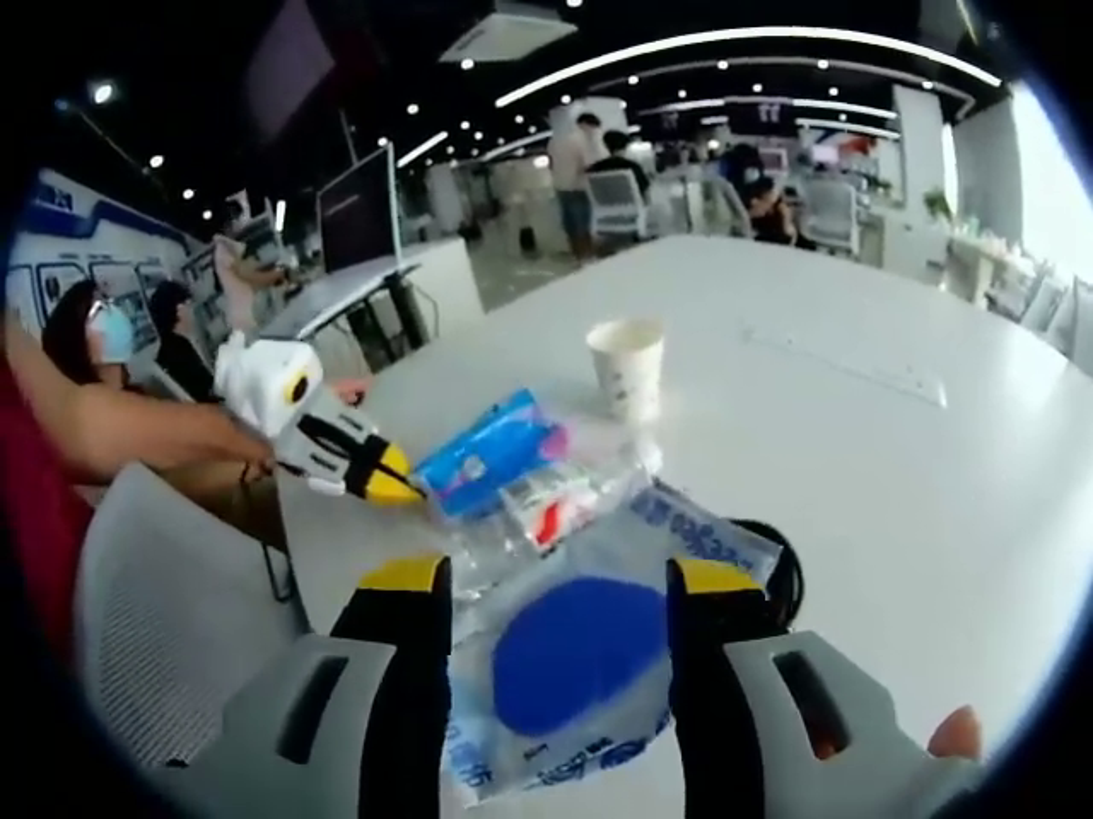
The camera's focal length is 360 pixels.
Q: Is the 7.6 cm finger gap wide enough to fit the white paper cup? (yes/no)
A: yes
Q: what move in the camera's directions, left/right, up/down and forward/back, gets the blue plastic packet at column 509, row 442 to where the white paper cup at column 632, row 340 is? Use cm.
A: 11.2 cm to the right, 9.3 cm up and 5.3 cm forward
